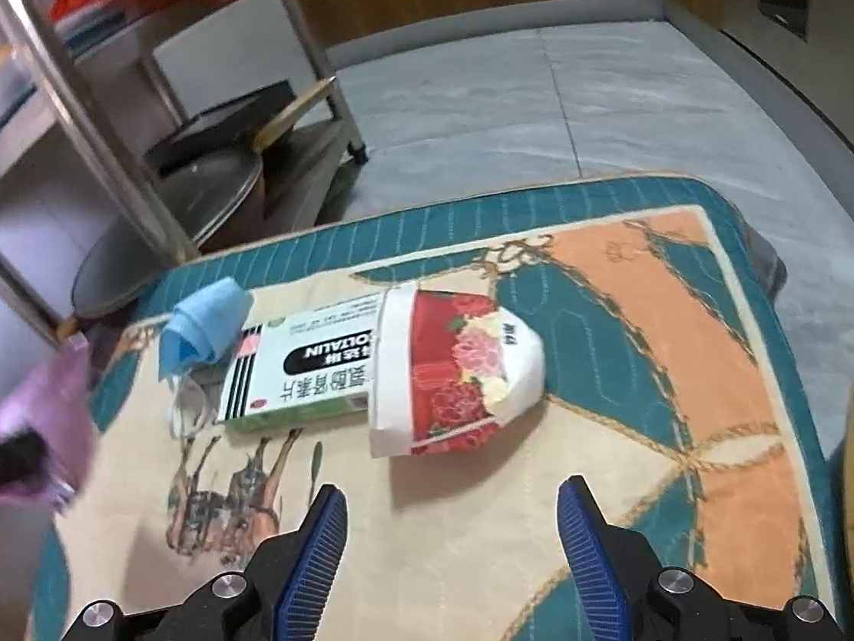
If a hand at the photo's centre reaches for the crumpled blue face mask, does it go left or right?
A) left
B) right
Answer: A
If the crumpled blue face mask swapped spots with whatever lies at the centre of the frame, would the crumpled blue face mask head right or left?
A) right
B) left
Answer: A
